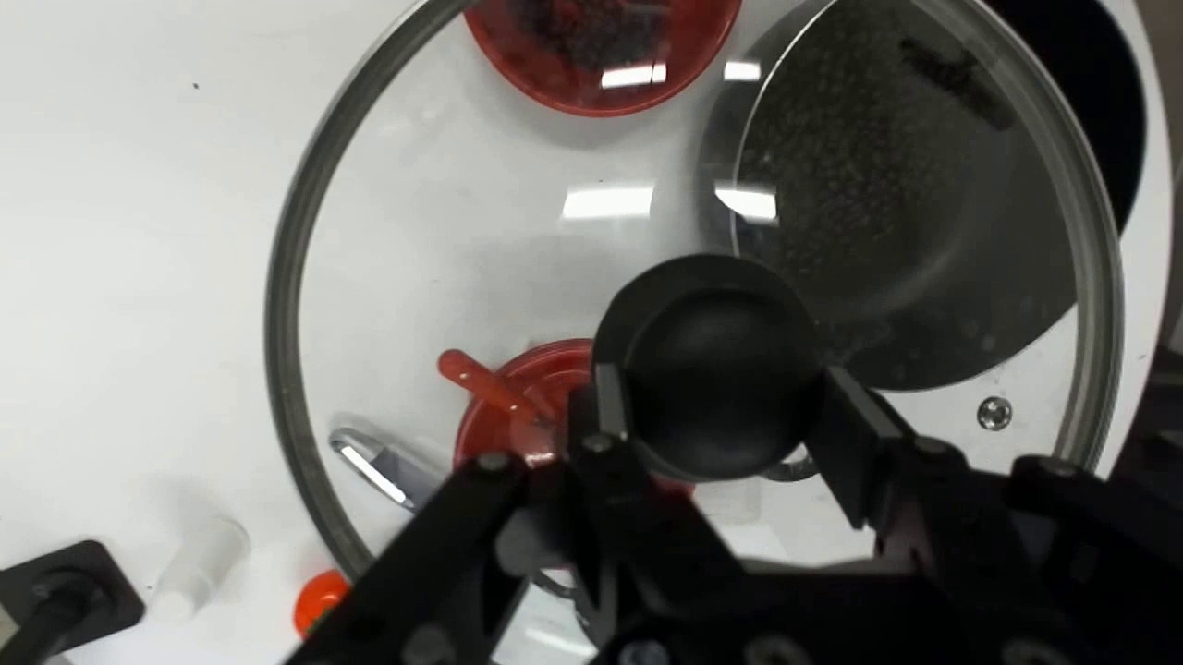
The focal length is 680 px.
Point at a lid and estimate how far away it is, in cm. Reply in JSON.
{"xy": [565, 141], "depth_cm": 44.4}
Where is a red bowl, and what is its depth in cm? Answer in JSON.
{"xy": [560, 84], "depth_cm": 41.1}
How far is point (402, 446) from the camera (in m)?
0.489
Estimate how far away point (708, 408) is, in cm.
14.9
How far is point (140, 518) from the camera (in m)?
0.482
